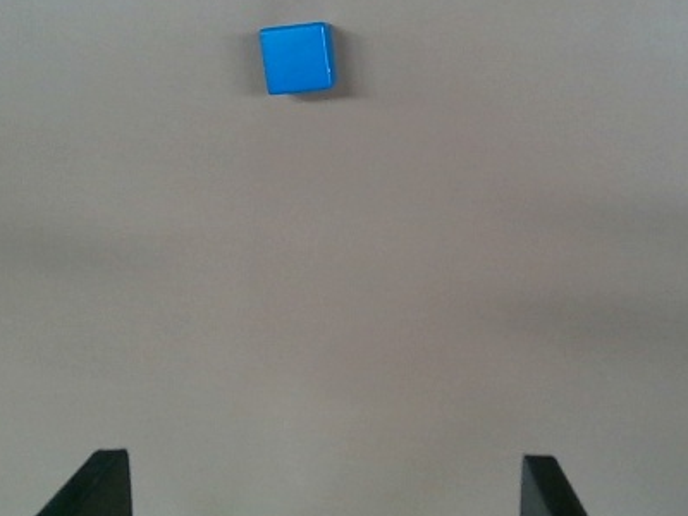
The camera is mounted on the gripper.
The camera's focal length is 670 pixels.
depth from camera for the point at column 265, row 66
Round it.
20in
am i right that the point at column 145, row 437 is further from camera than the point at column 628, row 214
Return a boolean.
true
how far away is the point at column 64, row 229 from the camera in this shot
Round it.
24in
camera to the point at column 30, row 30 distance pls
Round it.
22in
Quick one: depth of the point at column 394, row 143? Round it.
22in
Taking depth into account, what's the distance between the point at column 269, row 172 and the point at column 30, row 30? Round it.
9in
